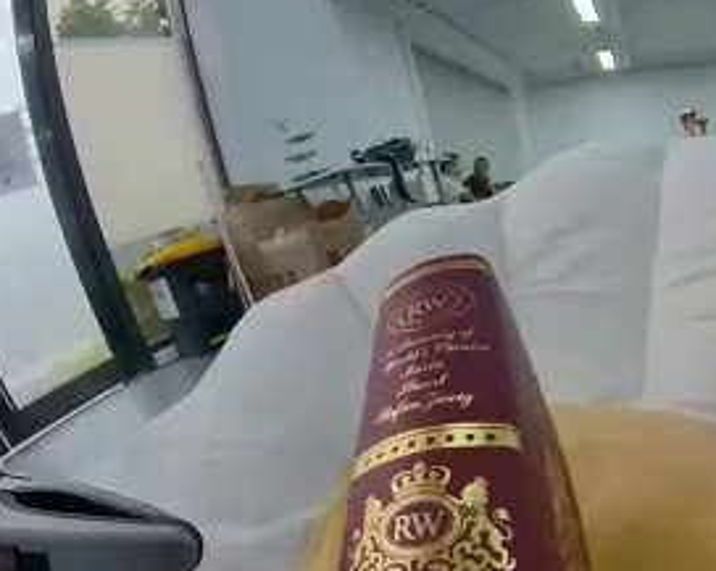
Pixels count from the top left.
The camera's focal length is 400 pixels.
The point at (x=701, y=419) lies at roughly 0.29 metres from the camera.
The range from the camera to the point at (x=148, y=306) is 2.34 metres.
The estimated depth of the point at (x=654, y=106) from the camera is 5.63 metres.
